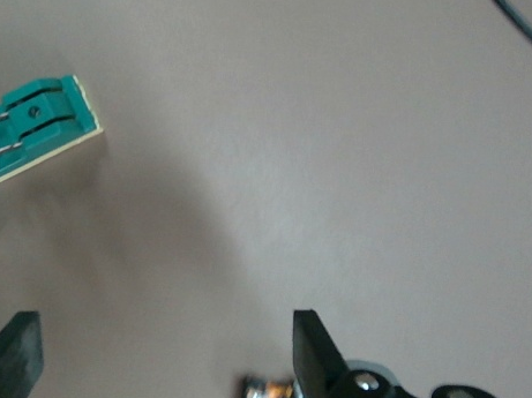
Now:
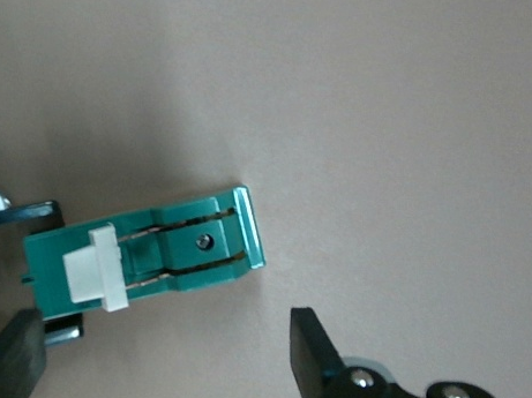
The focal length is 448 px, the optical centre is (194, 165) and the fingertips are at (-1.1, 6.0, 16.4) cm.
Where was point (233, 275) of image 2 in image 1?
[60, 129]
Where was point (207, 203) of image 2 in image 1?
[31, 84]
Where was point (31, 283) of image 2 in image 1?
out of view
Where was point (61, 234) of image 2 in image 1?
out of view
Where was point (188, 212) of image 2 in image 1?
[19, 94]
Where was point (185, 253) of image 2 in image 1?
[23, 122]
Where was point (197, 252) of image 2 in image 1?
[31, 119]
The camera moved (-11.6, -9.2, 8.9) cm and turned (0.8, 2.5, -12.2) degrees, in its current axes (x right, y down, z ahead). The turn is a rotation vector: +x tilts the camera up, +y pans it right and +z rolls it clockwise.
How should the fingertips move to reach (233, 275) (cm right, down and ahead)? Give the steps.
Same point in image 1: (60, 129)
Lens distortion: small
Corrected for the turn = (60, 129) rotated by (-0.8, -2.5, 12.2) degrees = (49, 105)
Disparity in x = 49 - 233 = -184 px
Pixels from centre = 49 - 194 = -145 px
Depth = (focal length × move right - pixels from centre × move ahead) / disparity = (448 × (-11.6) - (-145) × 8.9) / (-184) = (-5196.8 - (-1290.5)) / (-184) = -3906.3 / (-184) = 21.2 cm
Right of the camera = (x - centre x) × depth / focal length = (233 - 194) × 21.2 / 448 = 1.8 cm
Down from the camera = (y - centre y) × depth / focal length = (275 - 165) × 21.2 / 448 = 5.2 cm
From the fingertips = (right, down, depth) - fingertips = (1.8, 5.2, 21.2) - (-1.1, 6.0, 16.4) = (2.9, -0.8, 4.8) cm
Between the fingers? no
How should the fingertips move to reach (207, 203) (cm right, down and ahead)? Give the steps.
Same point in image 1: (31, 84)
Lens distortion: small
Corrected for the turn = (31, 84) rotated by (-0.8, -2.5, 12.2) degrees = (30, 54)
Disparity in x = 30 - 207 = -177 px
Pixels from centre = 30 - 194 = -164 px
Depth = (focal length × move right - pixels from centre × move ahead) / disparity = (448 × (-11.6) - (-164) × 8.9) / (-177) = (-5196.8 - (-1459.6)) / (-177) = -3737.2 / (-177) = 21.1 cm
Right of the camera = (x - centre x) × depth / focal length = (207 - 194) × 21.1 / 448 = 0.6 cm
Down from the camera = (y - centre y) × depth / focal length = (203 - 165) × 21.1 / 448 = 1.8 cm
From the fingertips = (right, down, depth) - fingertips = (0.6, 1.8, 21.1) - (-1.1, 6.0, 16.4) = (1.7, -4.2, 4.7) cm
Between the fingers? no
